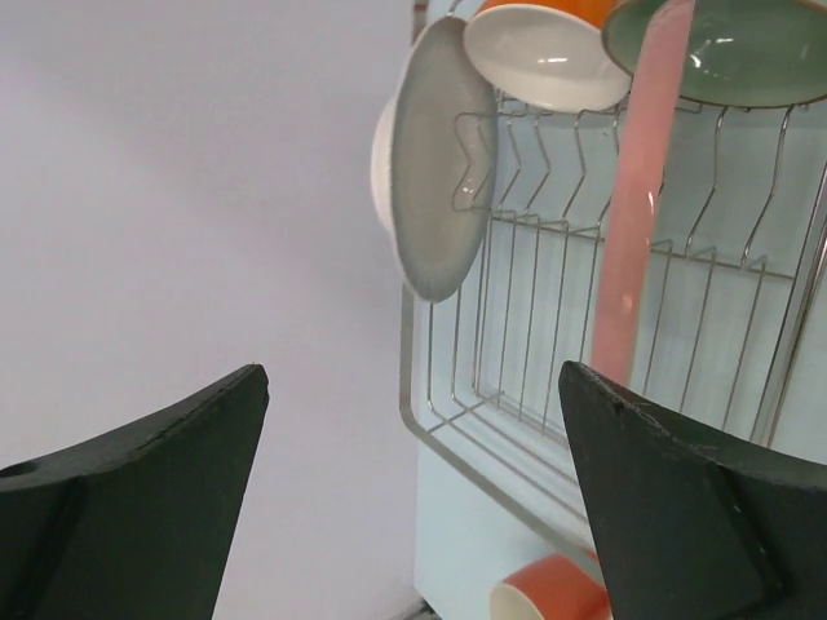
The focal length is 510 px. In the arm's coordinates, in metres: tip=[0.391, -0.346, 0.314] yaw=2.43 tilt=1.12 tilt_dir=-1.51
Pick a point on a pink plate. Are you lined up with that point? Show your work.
Pink plate: at (638, 194)
Where the gripper would land if lowered straight down: (630, 326)
Gap right in the image ≈ 0.003 m
Gap up in the image ≈ 0.054 m
Image right, in the arm's axes = (cos(yaw), sin(yaw)) = (cos(2.43), sin(2.43)) = (-0.757, 0.653)
Image up, in the arm's axes = (-sin(yaw), cos(yaw)) = (-0.653, -0.757)
Move = gap right * image right + gap up * image up = 0.003 * (-0.757, 0.653) + 0.054 * (-0.653, -0.757) = (-0.038, -0.039) m
New position = tip + move = (0.391, -0.346) + (-0.038, -0.039) = (0.353, -0.385) m
Length of the move = sqrt((-0.038)^2 + (-0.039)^2) = 0.054 m
Lined up (within 0.02 m)? 0.054 >= 0.02, so no
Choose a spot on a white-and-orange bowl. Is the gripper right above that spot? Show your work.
White-and-orange bowl: at (551, 58)
Where the gripper would land if lowered straight down: (630, 326)
Gap right in the image ≈ -0.137 m
Gap up in the image ≈ 0.155 m
Image right, in the arm's axes = (cos(yaw), sin(yaw)) = (cos(2.43), sin(2.43)) = (-0.757, 0.653)
Image up, in the arm's axes = (-sin(yaw), cos(yaw)) = (-0.653, -0.757)
Move = gap right * image right + gap up * image up = -0.137 * (-0.757, 0.653) + 0.155 * (-0.653, -0.757) = (0.002, -0.207) m
New position = tip + move = (0.391, -0.346) + (0.002, -0.207) = (0.393, -0.553) m
Length of the move = sqrt(0.002^2 + (-0.207)^2) = 0.207 m
Lined up (within 0.02 m)? 0.207 >= 0.02, so no
